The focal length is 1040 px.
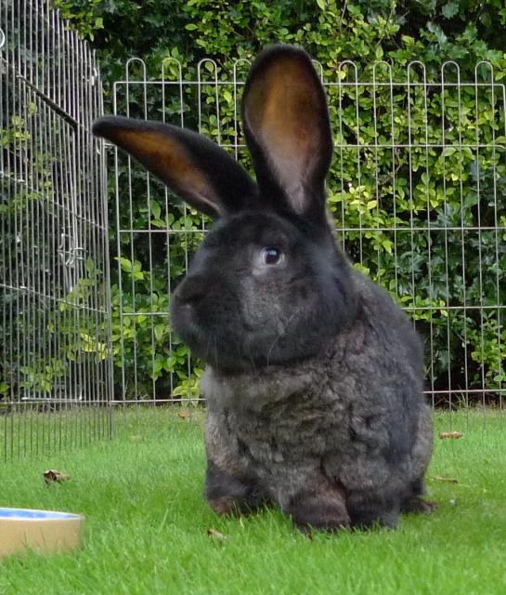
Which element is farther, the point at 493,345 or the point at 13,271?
the point at 493,345

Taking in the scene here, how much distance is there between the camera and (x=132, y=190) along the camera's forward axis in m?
7.34

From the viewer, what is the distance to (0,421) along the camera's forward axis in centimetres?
592

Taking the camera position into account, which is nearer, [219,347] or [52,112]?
[219,347]

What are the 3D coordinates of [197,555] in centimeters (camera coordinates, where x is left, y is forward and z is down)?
(14, 262, 65)

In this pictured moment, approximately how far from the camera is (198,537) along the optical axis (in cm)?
288

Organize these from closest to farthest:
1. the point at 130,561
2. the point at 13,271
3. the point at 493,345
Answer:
1. the point at 130,561
2. the point at 13,271
3. the point at 493,345

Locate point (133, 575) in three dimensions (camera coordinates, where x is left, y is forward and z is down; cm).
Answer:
(28, 246, 66)

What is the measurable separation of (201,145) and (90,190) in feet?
10.8

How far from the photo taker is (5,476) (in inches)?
173

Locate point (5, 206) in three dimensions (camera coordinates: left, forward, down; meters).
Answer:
(1.25, 5.26, -0.46)

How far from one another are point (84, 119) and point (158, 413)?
6.35 feet

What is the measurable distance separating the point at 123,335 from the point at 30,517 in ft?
13.2

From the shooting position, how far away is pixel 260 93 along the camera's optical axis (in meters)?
3.07

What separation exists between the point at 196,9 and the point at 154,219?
157 centimetres

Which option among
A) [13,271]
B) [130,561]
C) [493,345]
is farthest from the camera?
[493,345]

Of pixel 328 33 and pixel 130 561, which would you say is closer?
pixel 130 561

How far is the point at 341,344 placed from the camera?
295cm

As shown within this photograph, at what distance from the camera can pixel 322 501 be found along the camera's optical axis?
9.66 feet

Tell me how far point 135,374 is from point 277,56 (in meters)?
4.03

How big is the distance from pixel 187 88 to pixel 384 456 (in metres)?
4.93

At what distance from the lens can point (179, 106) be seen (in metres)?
7.33

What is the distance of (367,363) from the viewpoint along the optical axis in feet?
9.83
